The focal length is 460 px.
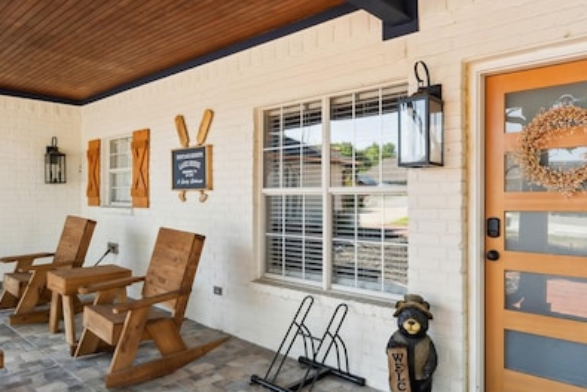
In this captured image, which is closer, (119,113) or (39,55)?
(39,55)

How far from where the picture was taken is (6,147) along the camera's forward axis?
259 inches

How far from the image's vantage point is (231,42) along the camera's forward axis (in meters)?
4.44

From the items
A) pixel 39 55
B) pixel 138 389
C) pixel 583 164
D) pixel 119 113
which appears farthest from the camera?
pixel 119 113

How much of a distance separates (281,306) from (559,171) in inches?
95.3

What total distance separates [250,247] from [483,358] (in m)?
2.25

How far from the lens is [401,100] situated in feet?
9.81

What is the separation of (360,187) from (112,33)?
263 cm

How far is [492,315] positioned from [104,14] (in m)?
3.66

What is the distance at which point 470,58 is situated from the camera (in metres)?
2.87

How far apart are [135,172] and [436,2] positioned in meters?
4.15

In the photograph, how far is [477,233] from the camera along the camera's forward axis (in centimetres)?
288

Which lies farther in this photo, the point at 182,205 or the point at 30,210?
the point at 30,210

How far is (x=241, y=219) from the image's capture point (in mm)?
4449

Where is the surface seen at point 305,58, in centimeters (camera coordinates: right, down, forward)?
(10, -113, 384)

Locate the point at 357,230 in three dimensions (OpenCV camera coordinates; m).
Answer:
(0.51, 0.28, 3.63)

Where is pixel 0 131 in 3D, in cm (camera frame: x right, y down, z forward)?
(-398, -88, 652)

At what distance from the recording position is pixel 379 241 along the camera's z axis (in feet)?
11.4

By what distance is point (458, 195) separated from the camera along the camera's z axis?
2892 mm

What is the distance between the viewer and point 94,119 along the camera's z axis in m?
6.89

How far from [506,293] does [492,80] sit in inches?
52.9

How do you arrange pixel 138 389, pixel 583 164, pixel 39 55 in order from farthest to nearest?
pixel 39 55
pixel 138 389
pixel 583 164

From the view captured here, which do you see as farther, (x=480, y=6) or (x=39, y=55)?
(x=39, y=55)
